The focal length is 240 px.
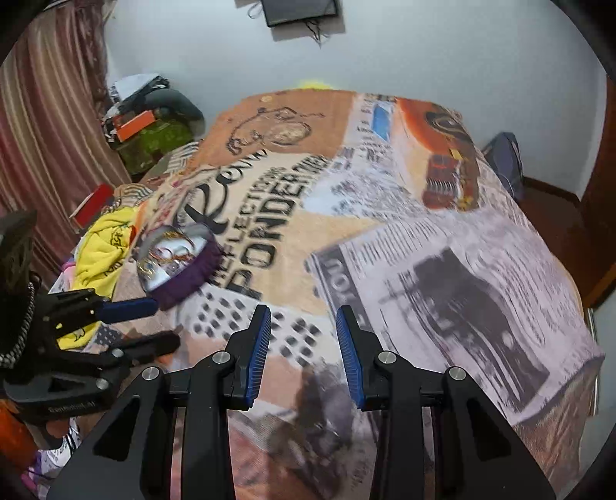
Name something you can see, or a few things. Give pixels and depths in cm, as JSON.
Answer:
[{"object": "tin", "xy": [181, 265], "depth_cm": 21.9}, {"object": "yellow cloth", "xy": [102, 246], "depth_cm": 44.3}]

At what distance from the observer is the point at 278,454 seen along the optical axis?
0.128 metres

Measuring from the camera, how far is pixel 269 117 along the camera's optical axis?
0.605m

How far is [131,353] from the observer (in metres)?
0.114

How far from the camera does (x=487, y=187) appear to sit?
0.336 meters

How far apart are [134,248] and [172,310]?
0.556ft

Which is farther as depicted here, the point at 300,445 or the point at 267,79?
the point at 267,79

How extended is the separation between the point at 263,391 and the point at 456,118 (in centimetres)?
75.8

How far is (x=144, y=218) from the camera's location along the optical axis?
1.575 ft

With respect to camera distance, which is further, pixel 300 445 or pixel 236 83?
pixel 236 83

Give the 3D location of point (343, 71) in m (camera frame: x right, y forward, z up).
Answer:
(0.243, 1.029, 1.029)

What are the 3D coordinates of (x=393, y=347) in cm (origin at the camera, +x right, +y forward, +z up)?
(7.4, 17.1, -7.4)

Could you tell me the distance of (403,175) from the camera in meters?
0.382

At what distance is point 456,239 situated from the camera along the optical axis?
0.212 metres

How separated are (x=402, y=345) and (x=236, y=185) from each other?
28.3 cm

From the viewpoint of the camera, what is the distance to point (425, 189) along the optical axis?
1.112 ft

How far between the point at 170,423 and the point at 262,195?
0.881 ft

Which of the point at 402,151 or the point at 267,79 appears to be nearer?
the point at 402,151
